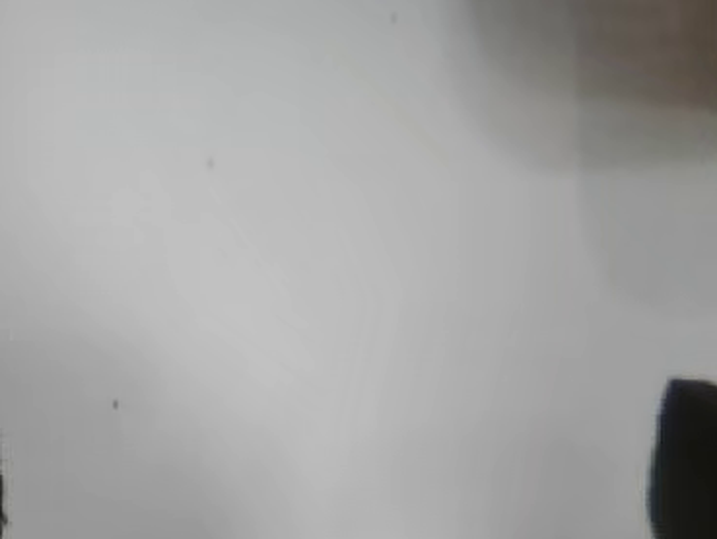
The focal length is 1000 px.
Query: What depth does the camera see the spot at (x=245, y=224) at?
Result: 0.330 meters
Query: Camera-to-spot at (x=94, y=337) range?
Result: 0.335 meters
Query: What distance is the spot at (x=686, y=320) from the camera at?
Result: 0.348 meters
Query: Say the depth of the spot at (x=352, y=32).
Result: 0.318 meters
Query: How far does the camera sit from the spot at (x=117, y=80)?
Result: 0.317 meters
Query: I'd like to know the distance between the spot at (x=94, y=337) and the spot at (x=247, y=397).
Result: 0.055 meters
Query: How far does the camera sit from the spot at (x=247, y=397)?
Result: 0.343 meters
